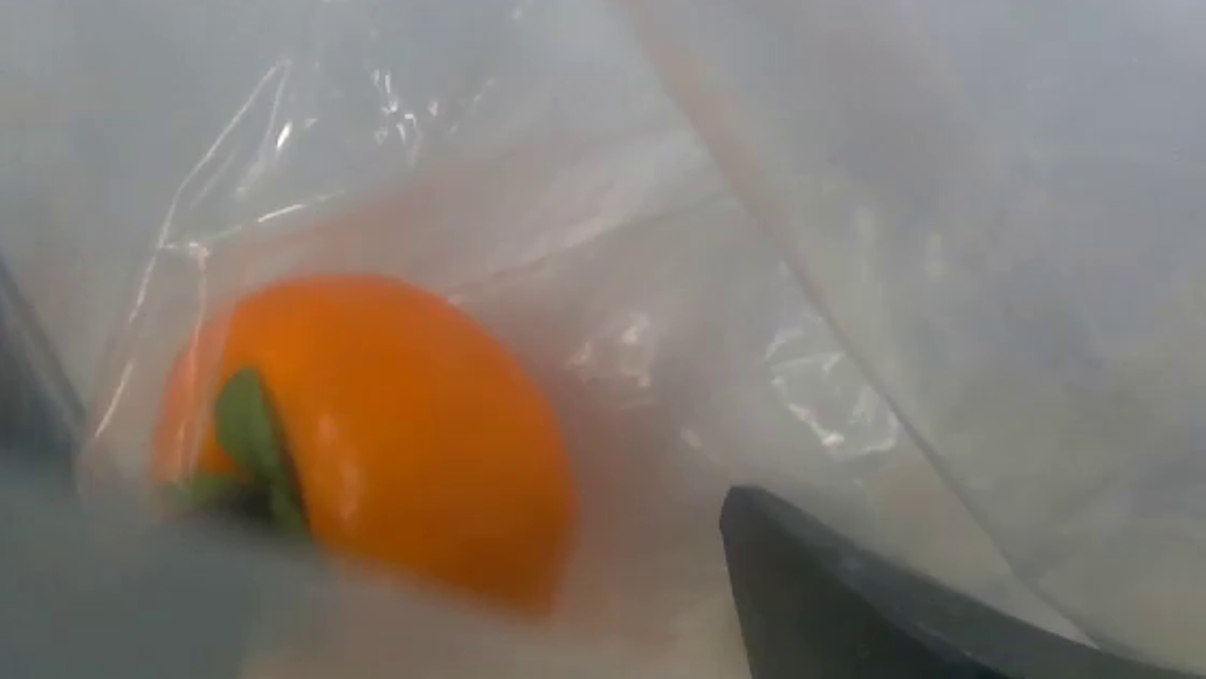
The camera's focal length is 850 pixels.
Q: Should the robot plan a narrower path for the green leaf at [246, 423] than for the toy fruit at [380, 427]?
(A) yes
(B) no
A: (A)
Q: If both were moved onto an empty tray, which would take up more of its surface, the green leaf or the toy fruit at [380, 427]?
(A) the green leaf
(B) the toy fruit
A: (B)
Q: Sorting detections by x descending, would the green leaf come after or before an object sitting exactly at the image centre?
(A) before
(B) after
A: (B)
